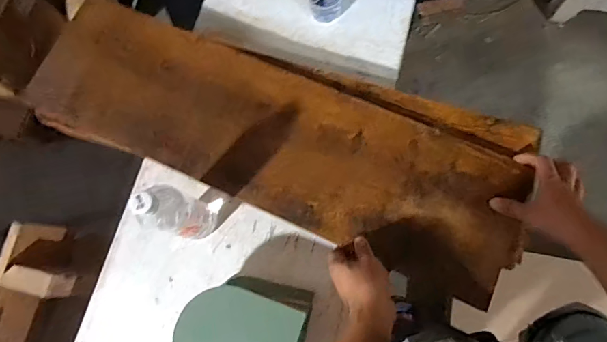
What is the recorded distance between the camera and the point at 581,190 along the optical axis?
594 mm

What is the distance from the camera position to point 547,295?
1194 mm

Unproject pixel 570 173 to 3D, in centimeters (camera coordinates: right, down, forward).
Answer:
(40.1, 0.3, 60.4)

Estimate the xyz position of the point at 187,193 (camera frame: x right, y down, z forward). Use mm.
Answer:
(-207, 39, 743)

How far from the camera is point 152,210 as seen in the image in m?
0.520

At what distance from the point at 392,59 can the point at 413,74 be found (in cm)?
93.0

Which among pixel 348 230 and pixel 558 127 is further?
pixel 558 127

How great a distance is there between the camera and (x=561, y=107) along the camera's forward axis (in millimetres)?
1606

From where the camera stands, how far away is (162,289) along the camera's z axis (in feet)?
2.340

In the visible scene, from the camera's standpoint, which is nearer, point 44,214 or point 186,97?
point 186,97

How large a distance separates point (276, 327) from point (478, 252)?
321mm

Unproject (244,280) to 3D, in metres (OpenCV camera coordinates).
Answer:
(-0.094, 0.173, 0.666)

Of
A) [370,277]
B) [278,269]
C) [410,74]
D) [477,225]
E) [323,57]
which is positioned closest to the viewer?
[370,277]

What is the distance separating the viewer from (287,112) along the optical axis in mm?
693

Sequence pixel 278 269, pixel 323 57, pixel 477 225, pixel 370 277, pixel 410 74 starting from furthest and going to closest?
pixel 410 74 > pixel 323 57 > pixel 278 269 > pixel 477 225 > pixel 370 277

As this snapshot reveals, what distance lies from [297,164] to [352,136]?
4.03 inches

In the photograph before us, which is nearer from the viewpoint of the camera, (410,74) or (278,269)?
(278,269)

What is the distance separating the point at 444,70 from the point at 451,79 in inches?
1.89

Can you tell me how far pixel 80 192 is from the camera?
1772 millimetres

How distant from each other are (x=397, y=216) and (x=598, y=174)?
141.8 cm

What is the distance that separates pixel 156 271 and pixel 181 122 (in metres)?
0.256

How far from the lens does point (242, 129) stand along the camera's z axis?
0.696 metres

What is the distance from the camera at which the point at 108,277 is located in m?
0.713
